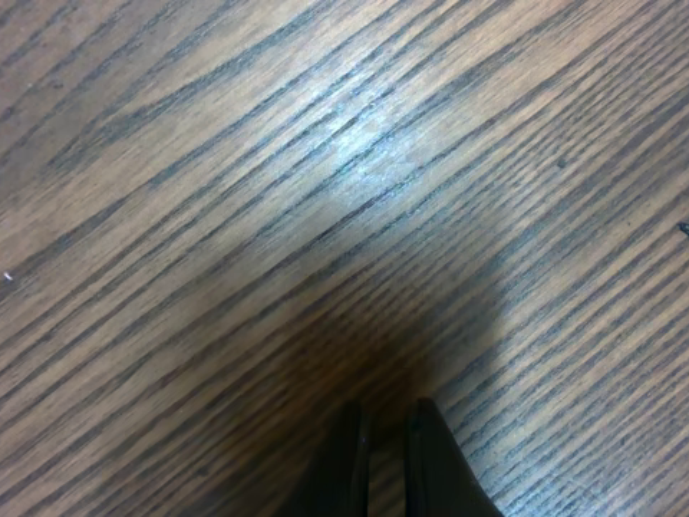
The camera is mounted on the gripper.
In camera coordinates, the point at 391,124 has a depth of 98 mm.
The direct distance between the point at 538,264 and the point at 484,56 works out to 46 mm.
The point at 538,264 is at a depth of 96 mm.
